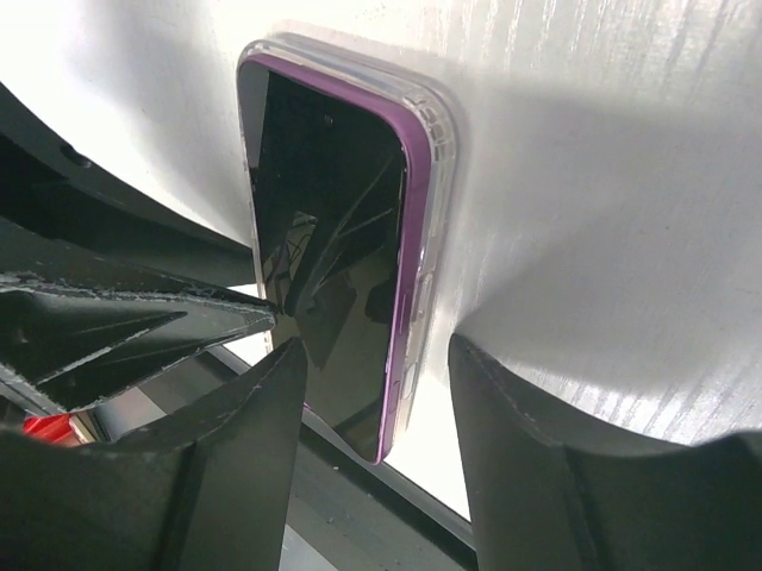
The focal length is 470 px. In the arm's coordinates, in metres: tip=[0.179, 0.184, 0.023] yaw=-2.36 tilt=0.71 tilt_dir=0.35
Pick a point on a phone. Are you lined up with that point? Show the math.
Phone: pixel (345, 157)
Spot straight below the gripper: (378, 346)
Offset right in the image ≈ -0.007 m
Offset up in the image ≈ 0.061 m
Image right, in the arm's axes = (cos(yaw), sin(yaw)) = (cos(-2.36), sin(-2.36)) = (-0.710, -0.704)
Image up, in the arm's axes = (-sin(yaw), cos(yaw)) = (0.704, -0.710)
Move = offset right · image right + offset up · image up = -0.007 · (-0.710, -0.704) + 0.061 · (0.704, -0.710) = (0.048, -0.038) m
Target = tip + move = (0.179, 0.184) + (0.048, -0.038) = (0.227, 0.146) m
Length of the move = √(0.048² + (-0.038)²) = 0.061 m
Lined up (within 0.02 m)? 0.061 ≥ 0.02, so no
